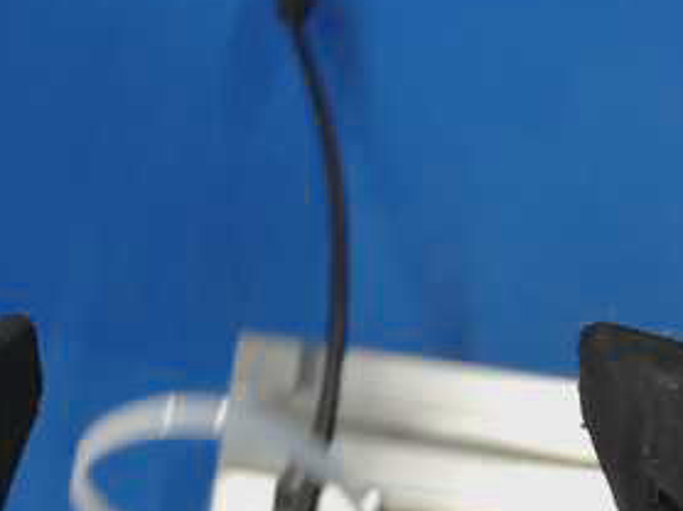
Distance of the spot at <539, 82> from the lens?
15.3 inches
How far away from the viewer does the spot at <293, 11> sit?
15.0 inches
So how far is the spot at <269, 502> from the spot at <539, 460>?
2.0 inches
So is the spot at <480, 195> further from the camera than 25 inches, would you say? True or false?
false
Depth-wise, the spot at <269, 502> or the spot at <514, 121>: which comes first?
the spot at <269, 502>
